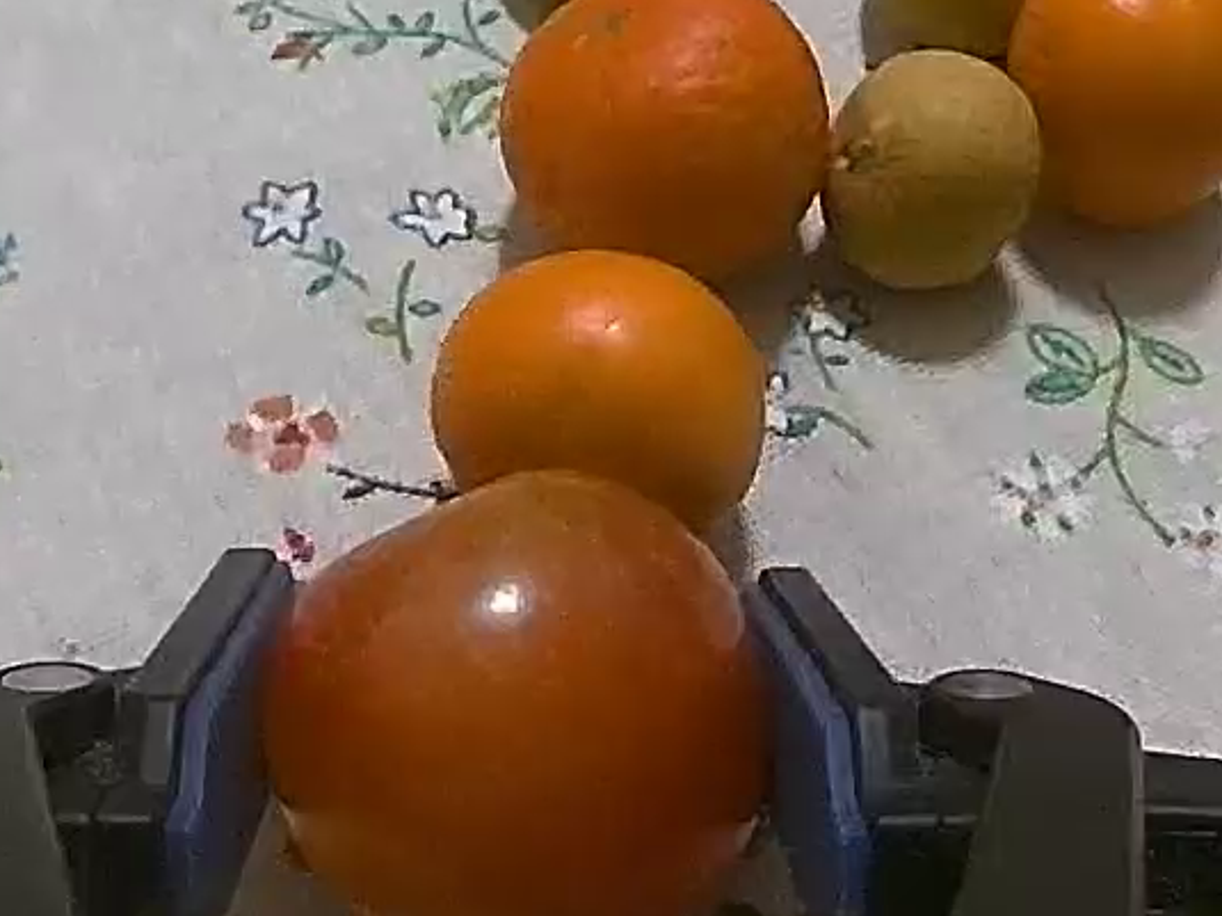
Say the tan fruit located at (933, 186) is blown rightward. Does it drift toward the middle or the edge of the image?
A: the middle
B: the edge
B: the edge
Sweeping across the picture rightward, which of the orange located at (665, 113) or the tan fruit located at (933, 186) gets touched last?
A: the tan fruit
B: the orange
A: the tan fruit
